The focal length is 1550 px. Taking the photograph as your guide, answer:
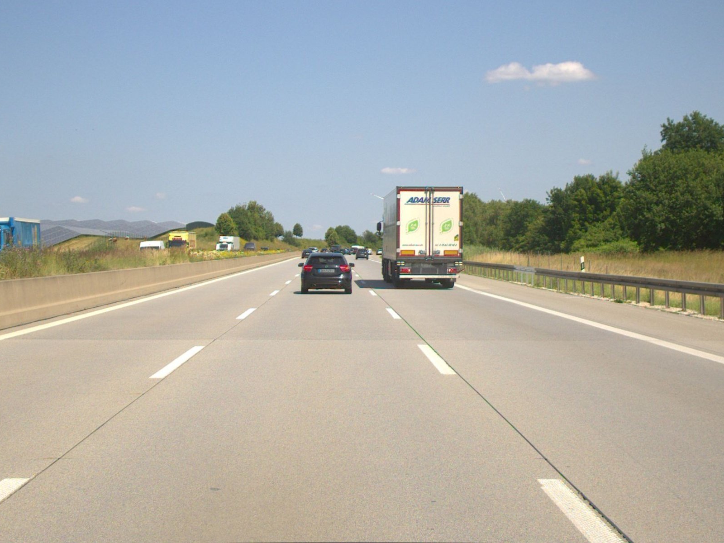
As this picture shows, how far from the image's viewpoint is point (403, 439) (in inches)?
498

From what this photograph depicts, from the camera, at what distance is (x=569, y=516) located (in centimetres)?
896

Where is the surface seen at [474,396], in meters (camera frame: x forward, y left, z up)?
(16.36, -1.19, -1.31)

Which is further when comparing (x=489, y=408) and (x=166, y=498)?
(x=489, y=408)

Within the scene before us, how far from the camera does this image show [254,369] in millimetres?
19916

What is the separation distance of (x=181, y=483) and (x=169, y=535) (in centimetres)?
194

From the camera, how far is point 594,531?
336 inches

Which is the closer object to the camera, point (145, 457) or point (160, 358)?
point (145, 457)

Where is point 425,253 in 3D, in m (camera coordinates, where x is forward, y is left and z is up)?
(59.76, -2.45, 0.69)

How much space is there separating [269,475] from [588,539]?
3009 millimetres

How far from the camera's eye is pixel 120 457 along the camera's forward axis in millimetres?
11504

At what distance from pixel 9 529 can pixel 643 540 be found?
11.4ft

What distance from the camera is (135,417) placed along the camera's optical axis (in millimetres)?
14142

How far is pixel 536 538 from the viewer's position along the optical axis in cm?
833

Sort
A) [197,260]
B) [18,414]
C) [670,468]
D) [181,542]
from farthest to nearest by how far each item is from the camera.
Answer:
[197,260] > [18,414] > [670,468] > [181,542]

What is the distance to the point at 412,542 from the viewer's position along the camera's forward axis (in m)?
8.33

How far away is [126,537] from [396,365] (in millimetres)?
12549

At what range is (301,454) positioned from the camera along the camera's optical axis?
38.3 ft

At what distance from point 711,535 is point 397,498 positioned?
2058 mm

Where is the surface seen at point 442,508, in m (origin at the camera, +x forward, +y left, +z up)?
(9.29, -0.48, -1.41)

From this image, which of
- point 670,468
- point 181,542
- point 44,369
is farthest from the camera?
point 44,369

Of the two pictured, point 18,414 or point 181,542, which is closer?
point 181,542

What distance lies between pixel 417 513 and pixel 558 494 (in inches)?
48.0
